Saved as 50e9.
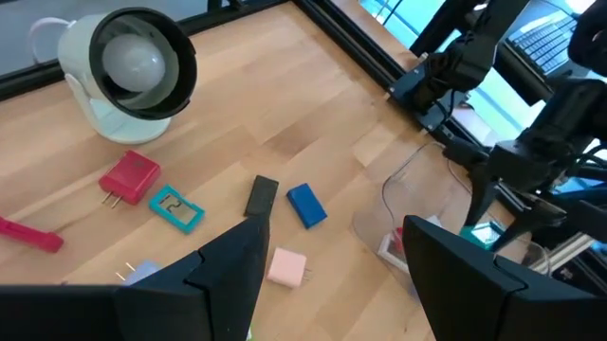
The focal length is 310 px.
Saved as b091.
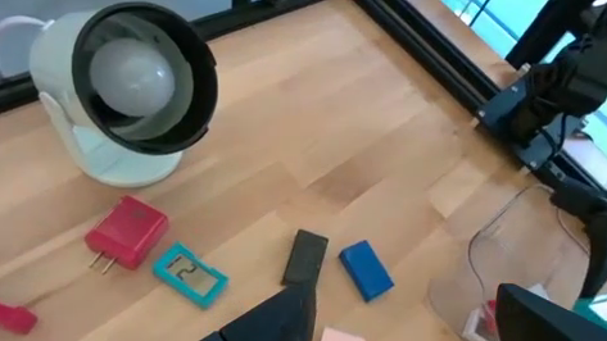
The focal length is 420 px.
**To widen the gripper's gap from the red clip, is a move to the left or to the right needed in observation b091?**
right

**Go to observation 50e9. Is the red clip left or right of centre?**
left

